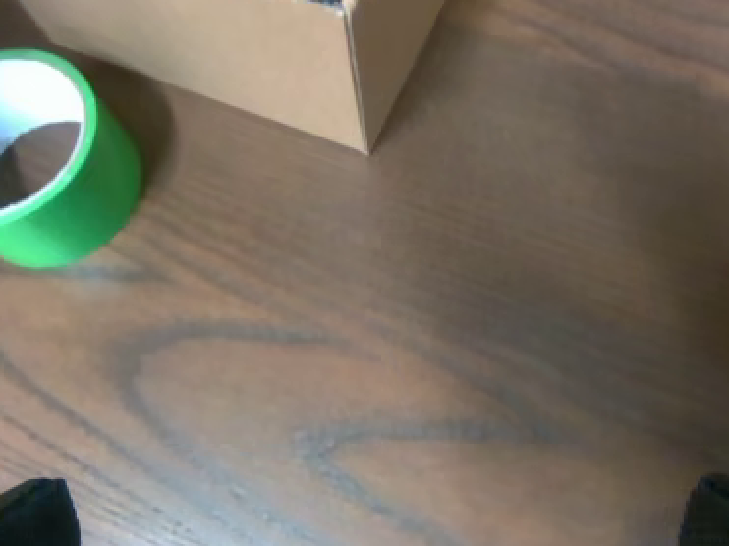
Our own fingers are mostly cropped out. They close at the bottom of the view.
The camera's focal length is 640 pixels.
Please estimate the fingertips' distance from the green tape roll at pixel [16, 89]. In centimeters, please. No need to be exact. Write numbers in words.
Thirty centimetres

